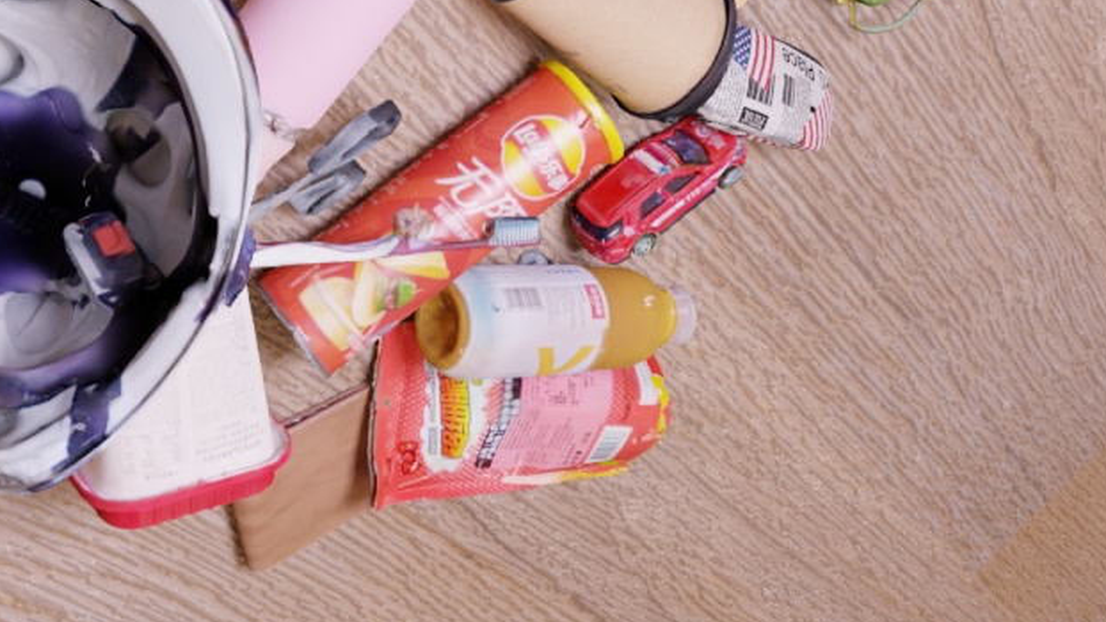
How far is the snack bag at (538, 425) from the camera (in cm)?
105.2
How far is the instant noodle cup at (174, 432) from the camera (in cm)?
86.1
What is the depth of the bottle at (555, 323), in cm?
100.1
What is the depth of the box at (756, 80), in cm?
100.9
